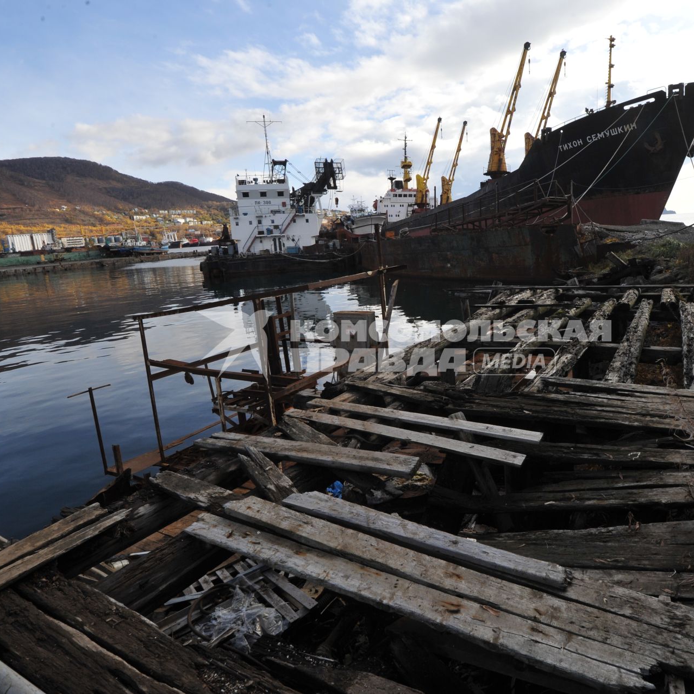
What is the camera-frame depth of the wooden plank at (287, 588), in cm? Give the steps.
Opposite edges: (266, 569), (313, 606)
Real size across the view ~ 37.4 cm
Size in pixels = sqrt((313 - 266)**2 + (606 - 569)**2) = 60 px
Focal length ~ 470 px
Distance from the camera = focal length * real size / size in pixels = 470 * 37.4 / 60 = 293.0 cm
